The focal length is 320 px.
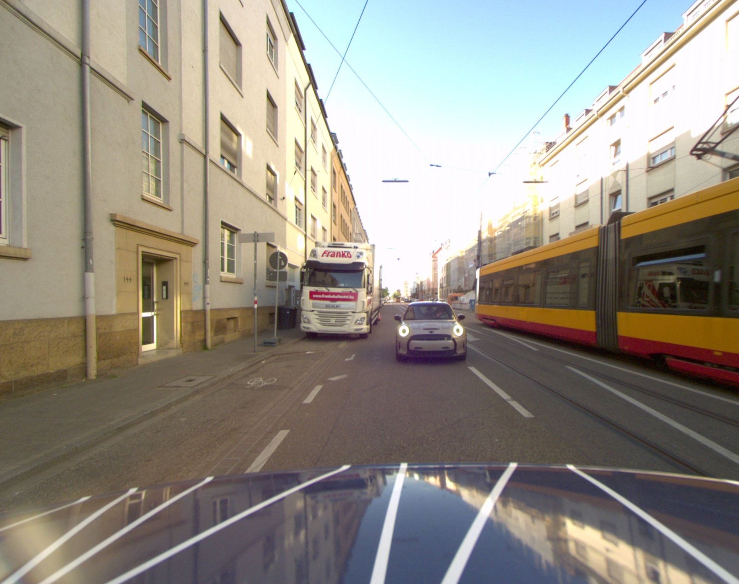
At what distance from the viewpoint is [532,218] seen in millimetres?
29556

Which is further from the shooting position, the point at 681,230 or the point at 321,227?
the point at 321,227

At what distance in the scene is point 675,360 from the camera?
5058 millimetres

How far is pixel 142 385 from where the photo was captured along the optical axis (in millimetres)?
6283

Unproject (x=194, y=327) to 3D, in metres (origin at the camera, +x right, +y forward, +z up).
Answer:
(-4.58, 9.22, -0.98)

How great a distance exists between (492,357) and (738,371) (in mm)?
4863

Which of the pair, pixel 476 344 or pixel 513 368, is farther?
pixel 476 344

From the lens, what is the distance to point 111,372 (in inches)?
260

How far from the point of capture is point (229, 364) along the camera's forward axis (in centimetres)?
808

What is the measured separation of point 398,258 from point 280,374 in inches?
1077

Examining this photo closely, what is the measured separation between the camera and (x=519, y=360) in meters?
7.90

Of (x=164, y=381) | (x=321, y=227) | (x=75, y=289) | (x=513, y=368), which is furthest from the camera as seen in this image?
(x=321, y=227)

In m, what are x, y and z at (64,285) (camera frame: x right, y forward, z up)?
(-4.86, 5.85, 0.09)

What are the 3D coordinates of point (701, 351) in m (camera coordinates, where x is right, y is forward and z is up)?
(5.32, 4.58, -0.95)

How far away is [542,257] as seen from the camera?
10174mm

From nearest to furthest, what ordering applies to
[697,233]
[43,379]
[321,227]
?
1. [697,233]
2. [43,379]
3. [321,227]

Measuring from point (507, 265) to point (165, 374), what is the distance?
12.3m

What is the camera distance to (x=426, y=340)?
7120 mm

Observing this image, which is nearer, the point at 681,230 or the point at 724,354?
the point at 724,354

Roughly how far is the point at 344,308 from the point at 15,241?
776 cm

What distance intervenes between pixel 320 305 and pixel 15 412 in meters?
7.53

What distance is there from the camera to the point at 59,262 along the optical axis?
576 centimetres

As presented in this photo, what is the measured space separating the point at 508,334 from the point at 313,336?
845 centimetres
